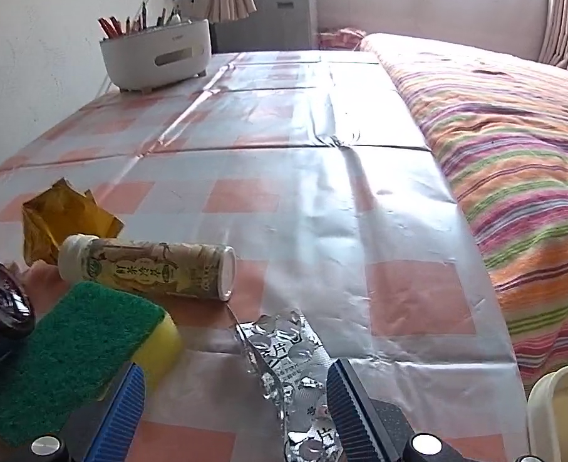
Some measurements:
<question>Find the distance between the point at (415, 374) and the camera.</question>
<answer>~15.8cm.</answer>
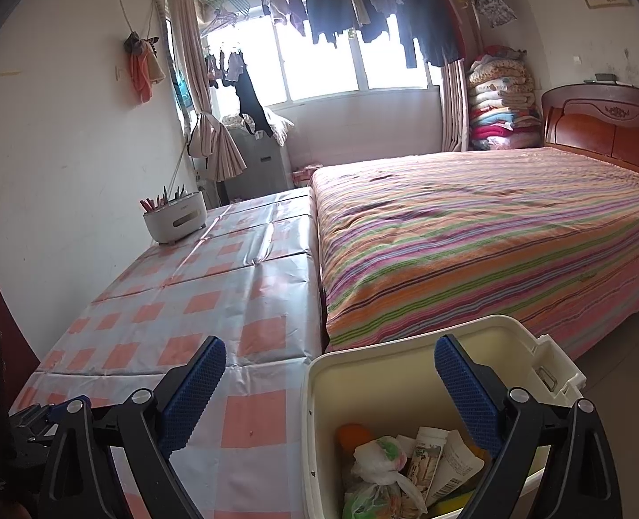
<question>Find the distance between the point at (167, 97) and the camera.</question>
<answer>~127.1cm.</answer>
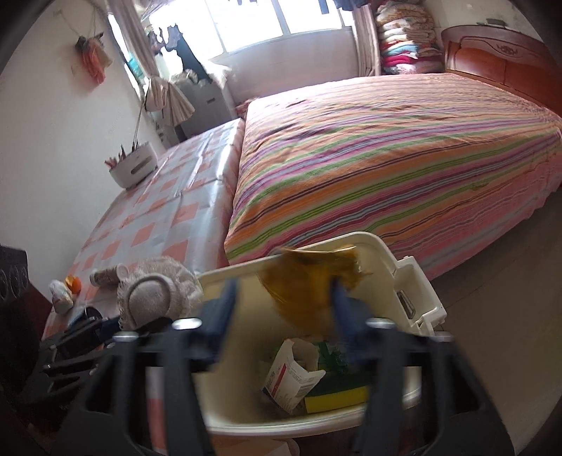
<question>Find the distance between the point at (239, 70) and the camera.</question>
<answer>~200.8cm.</answer>
